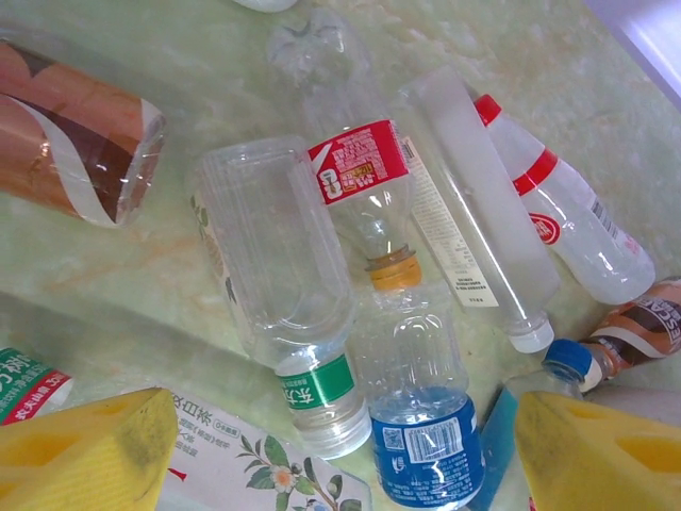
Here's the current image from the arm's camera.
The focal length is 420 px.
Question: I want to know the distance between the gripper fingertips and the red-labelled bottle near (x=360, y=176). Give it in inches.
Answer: 5.6 inches.

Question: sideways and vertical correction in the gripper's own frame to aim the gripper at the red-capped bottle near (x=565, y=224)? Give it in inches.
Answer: To center the red-capped bottle near (x=565, y=224) on the tool axis, the gripper moves 6.6 inches right and 2.5 inches down.

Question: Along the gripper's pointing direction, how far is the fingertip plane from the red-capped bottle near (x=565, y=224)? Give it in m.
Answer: About 0.227 meters along the axis.

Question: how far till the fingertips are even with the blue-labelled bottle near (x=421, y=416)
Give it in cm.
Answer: 8.5 centimeters.

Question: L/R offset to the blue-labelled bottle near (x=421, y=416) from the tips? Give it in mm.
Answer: Roughly 41 millimeters right for the blue-labelled bottle near (x=421, y=416).

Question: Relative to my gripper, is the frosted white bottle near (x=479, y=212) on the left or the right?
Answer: The answer is right.

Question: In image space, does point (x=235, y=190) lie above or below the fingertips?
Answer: In the picture, point (x=235, y=190) is above the fingertips.

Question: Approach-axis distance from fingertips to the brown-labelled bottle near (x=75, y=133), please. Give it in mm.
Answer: Roughly 85 millimeters ahead of the tips.

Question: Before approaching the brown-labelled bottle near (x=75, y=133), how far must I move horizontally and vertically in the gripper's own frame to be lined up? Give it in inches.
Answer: Aligning the claw with the brown-labelled bottle near (x=75, y=133) in the gripper's frame takes 4.0 inches left and 1.5 inches up.

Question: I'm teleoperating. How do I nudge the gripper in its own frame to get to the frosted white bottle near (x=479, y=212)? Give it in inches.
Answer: Using the gripper's own axes, the move from the fingertips to the frosted white bottle near (x=479, y=212) is 3.3 inches right, 1.3 inches down and 6.9 inches forward.

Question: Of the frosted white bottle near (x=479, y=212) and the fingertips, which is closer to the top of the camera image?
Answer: The frosted white bottle near (x=479, y=212) is nearer the top of the camera image than the fingertips.

